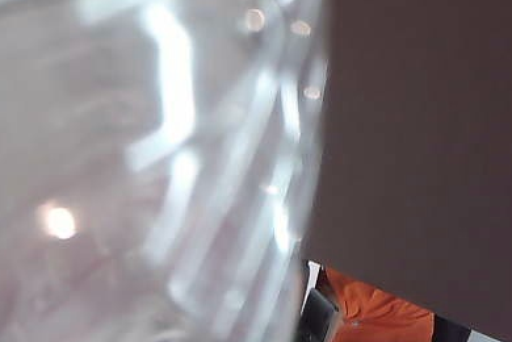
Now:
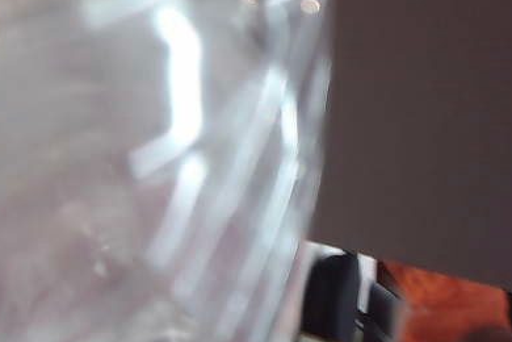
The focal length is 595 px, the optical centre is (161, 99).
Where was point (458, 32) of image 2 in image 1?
[463, 64]
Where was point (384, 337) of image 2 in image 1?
out of view
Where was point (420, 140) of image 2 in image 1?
[404, 163]
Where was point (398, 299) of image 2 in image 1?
[335, 309]
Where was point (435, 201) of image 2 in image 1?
[405, 224]
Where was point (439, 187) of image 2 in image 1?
[412, 211]
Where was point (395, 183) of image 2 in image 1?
[370, 200]
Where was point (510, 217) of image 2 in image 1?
[474, 251]
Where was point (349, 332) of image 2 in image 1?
hidden
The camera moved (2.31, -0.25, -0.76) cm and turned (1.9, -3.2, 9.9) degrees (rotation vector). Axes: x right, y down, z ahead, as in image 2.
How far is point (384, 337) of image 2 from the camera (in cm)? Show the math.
Same point in image 1: out of view, so can't triangulate
Depth ≈ 114.9 cm
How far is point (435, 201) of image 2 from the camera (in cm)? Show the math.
Same point in image 1: (405, 224)
Lens distortion: small
With the camera's turn undone = (405, 224) rotated by (-1.9, 3.2, -9.9) degrees = (467, 200)
Parallax in x = 467 − 435 = 32 px
Pixels from centre = 467 − 161 = 306 px
Depth = (focal length × move right − pixels from centre × move ahead) / parallax = (595 × 2.31 − 306 × (-0.76)) / 32 = (1374.45 − (-232.56)) / 32 = 1607.01 / 32 = 50.2 cm
